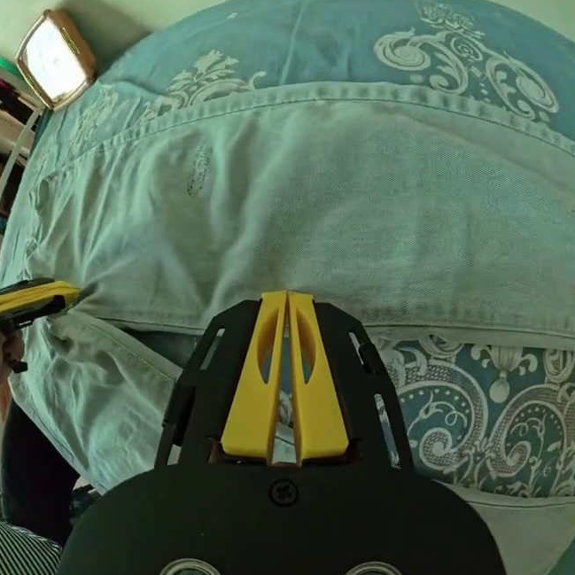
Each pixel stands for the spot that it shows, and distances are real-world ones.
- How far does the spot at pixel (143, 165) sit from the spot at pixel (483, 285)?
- 439 mm
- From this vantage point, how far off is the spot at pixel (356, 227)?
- 202 mm
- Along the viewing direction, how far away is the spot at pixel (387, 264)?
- 188 mm
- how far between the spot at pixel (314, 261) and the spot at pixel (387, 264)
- 60 mm
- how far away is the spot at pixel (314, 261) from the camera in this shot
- 207 mm
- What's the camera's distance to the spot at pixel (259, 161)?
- 246 mm
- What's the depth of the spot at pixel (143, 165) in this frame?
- 309 mm
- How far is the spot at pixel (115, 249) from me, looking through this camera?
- 294 mm
